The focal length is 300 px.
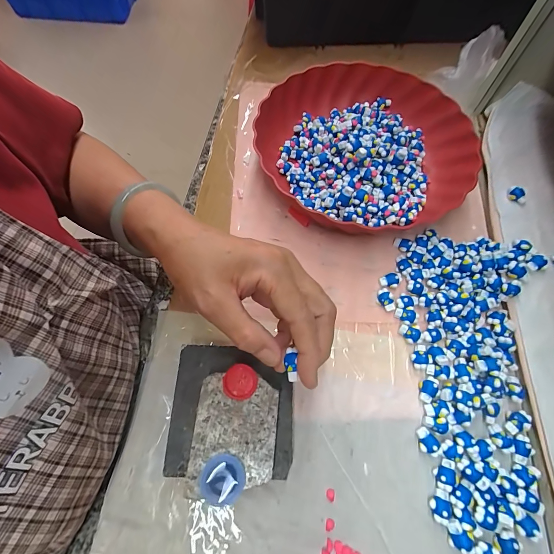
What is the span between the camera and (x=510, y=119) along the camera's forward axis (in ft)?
1.228

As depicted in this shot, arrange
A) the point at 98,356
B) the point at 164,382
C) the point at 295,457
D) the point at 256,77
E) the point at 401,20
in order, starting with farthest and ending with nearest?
the point at 401,20 > the point at 256,77 > the point at 164,382 > the point at 295,457 > the point at 98,356

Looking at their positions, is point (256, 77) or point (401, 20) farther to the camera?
point (401, 20)

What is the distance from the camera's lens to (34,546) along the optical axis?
6.79 inches

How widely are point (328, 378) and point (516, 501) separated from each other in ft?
0.533

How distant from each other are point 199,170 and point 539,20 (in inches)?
15.86

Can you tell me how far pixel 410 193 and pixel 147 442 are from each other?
1.214 feet

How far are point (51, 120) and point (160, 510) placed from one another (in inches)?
13.19

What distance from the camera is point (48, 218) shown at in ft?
0.671

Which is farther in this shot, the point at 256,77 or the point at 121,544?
the point at 256,77

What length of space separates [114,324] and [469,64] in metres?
0.490

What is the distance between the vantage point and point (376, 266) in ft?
1.051

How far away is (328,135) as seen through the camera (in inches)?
13.90

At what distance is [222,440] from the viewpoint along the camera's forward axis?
0.718ft

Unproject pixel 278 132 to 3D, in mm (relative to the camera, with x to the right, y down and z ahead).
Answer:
(1, -180, 374)

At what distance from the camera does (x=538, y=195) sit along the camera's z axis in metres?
0.340

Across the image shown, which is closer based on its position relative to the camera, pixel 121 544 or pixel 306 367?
pixel 306 367

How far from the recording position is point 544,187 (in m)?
0.346

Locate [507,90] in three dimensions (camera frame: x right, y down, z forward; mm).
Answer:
(295, -239, 383)

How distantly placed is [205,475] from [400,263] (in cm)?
25.8

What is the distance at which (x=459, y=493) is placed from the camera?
22.8 centimetres

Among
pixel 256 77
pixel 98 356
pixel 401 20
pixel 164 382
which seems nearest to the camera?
pixel 98 356

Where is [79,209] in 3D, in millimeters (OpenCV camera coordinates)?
(-191, -65, 289)
